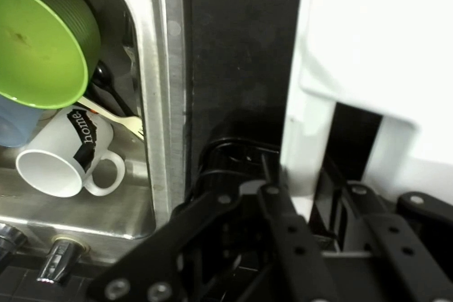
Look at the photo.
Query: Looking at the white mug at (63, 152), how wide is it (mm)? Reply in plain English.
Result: The white mug at (63, 152) is approximately 127 millimetres in width.
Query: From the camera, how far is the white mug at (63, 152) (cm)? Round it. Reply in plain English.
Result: Along the camera's viewing axis, the white mug at (63, 152) is 41 centimetres out.
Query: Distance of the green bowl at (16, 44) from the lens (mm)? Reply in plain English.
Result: In camera coordinates, the green bowl at (16, 44) has a depth of 363 millimetres.
